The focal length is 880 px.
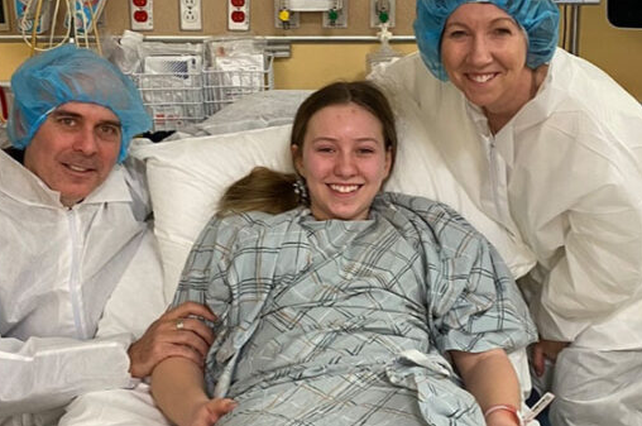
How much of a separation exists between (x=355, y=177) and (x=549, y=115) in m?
0.43

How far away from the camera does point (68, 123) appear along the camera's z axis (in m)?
1.91

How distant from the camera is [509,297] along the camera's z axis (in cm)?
184

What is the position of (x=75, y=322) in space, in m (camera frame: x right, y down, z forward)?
(-0.54, 0.24, 1.94)

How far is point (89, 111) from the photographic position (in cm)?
189

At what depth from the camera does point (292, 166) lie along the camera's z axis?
2.08 meters

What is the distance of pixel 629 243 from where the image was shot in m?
1.86

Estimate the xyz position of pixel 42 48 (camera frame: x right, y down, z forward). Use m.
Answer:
(-0.84, -0.50, 2.67)

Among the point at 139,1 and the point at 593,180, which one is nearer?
the point at 593,180

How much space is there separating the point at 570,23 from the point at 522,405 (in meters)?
1.24

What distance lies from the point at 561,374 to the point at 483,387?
0.44m

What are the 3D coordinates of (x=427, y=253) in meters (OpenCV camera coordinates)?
(0.22, 0.08, 1.83)

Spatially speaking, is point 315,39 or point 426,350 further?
point 315,39

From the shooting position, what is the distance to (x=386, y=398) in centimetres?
159

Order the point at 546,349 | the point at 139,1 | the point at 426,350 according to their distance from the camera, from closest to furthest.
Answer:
the point at 426,350, the point at 546,349, the point at 139,1

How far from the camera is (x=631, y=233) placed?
185cm

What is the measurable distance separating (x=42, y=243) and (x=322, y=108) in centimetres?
67

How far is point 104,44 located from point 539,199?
1.36 m

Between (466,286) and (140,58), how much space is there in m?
1.23

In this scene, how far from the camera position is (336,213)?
1.86 m

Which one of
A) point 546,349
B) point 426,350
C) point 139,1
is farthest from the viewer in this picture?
point 139,1

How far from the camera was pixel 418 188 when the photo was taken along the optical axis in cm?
201
